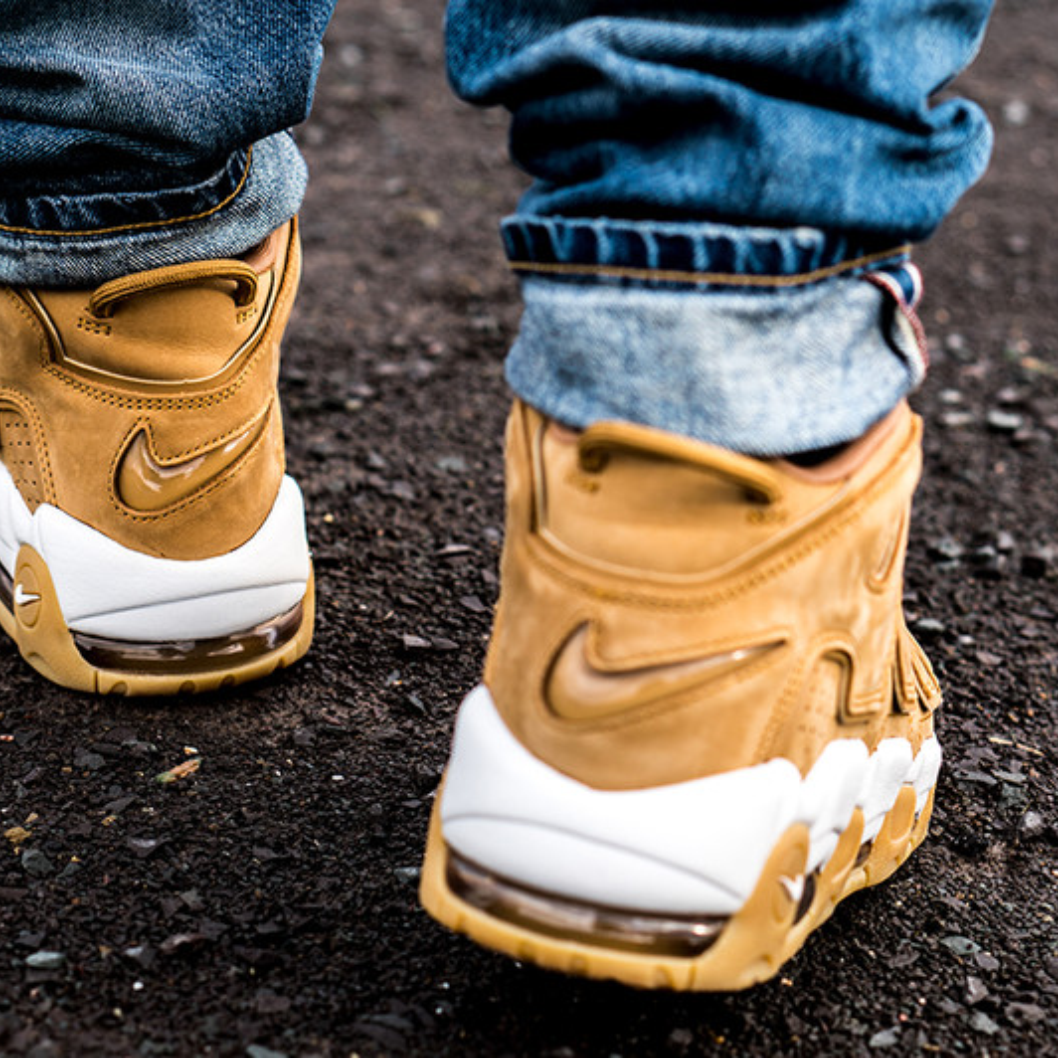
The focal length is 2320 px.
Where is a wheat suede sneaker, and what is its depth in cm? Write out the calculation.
Location: (687, 706)
Edges: (583, 973), (901, 404)
Apparent size = sqrt((901 - 583)^2 + (973 - 404)^2) = 652 px
Physical size ≈ 18.1 cm
Depth = focal length * physical size / apparent size = 2320 * 18.1 / 652 = 64.4 cm
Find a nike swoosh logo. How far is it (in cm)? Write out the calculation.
Location: (633, 681)
Edges: (545, 689), (782, 645)
Apparent size = sqrt((782 - 545)^2 + (689 - 645)^2) = 241 px
Physical size ≈ 6.7 cm
Depth = focal length * physical size / apparent size = 2320 * 6.7 / 241 = 64.5 cm
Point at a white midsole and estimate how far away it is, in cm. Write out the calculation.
Location: (659, 822)
Edges: (444, 822), (925, 798)
Apparent size = sqrt((925 - 444)^2 + (822 - 798)^2) = 482 px
Physical size ≈ 13.4 cm
Depth = focal length * physical size / apparent size = 2320 * 13.4 / 482 = 64.5 cm
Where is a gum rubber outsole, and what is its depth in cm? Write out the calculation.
Location: (738, 937)
Edges: (432, 917), (925, 834)
Apparent size = sqrt((925 - 432)^2 + (917 - 834)^2) = 500 px
Physical size ≈ 14.0 cm
Depth = focal length * physical size / apparent size = 2320 * 14.0 / 500 = 65.0 cm
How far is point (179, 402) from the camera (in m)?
0.80
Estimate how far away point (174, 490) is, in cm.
80.3
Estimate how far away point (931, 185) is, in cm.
64.6
